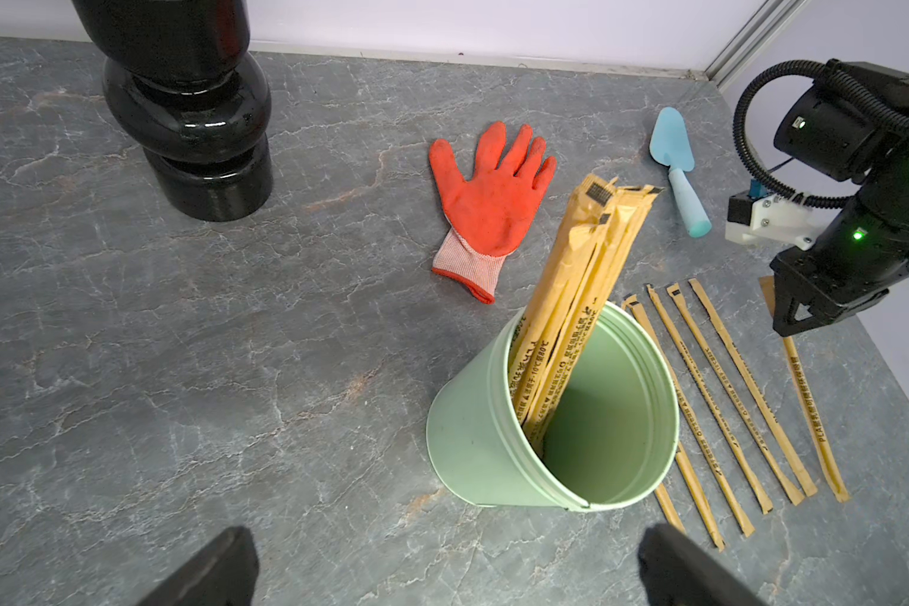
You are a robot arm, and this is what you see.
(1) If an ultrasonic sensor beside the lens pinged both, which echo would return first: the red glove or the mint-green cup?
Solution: the mint-green cup
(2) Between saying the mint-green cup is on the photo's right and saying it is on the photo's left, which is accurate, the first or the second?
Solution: the first
